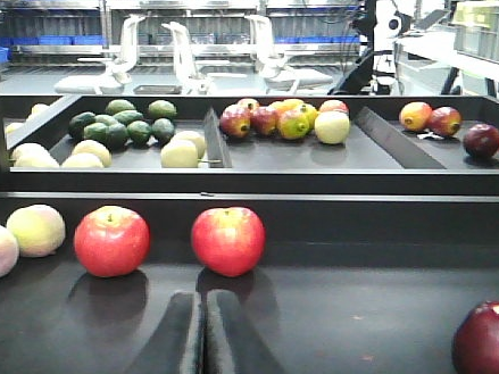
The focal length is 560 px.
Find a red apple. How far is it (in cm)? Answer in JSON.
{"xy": [229, 235], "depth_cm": 71.9}
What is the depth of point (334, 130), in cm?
133.6
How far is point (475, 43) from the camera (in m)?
2.413
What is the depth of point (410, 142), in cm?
119.4
